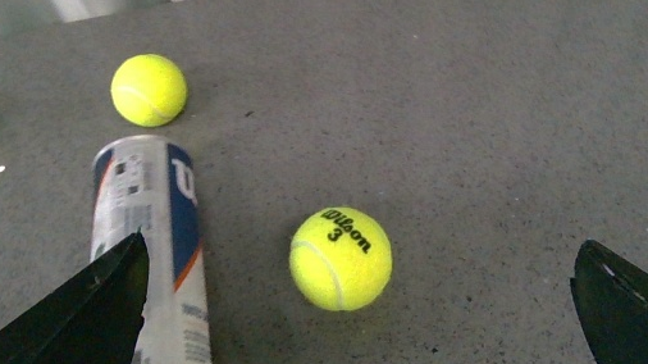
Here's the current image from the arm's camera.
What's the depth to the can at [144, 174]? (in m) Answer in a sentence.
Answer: Measured from the camera, the can at [144, 174] is 0.354 m away.
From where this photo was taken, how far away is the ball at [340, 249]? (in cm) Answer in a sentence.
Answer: From the viewpoint of this photo, the ball at [340, 249] is 31.0 cm away.
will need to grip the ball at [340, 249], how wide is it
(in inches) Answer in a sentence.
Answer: A grasp on the ball at [340, 249] requires a jaw opening of about 2.5 in.
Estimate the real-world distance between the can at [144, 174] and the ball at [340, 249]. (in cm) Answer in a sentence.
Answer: The can at [144, 174] and the ball at [340, 249] are 14.6 cm apart.
